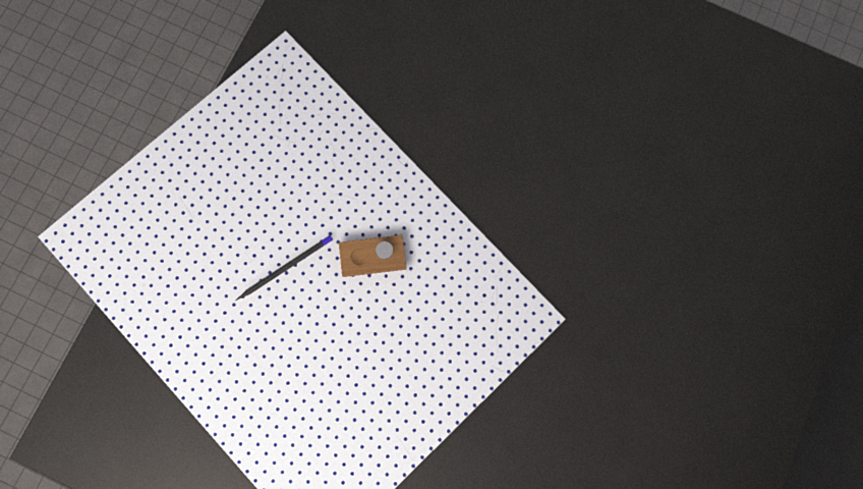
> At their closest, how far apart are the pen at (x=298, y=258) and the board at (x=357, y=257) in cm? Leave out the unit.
0.9
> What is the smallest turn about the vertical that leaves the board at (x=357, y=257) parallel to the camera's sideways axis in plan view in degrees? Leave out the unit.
7
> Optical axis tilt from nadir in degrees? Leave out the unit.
10
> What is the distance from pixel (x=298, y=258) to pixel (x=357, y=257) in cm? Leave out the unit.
7.1
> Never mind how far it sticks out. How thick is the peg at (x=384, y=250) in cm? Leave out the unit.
2.1
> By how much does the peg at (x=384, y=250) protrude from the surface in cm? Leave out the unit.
0.7
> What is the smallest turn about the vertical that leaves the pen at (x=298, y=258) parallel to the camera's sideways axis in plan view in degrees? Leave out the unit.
34
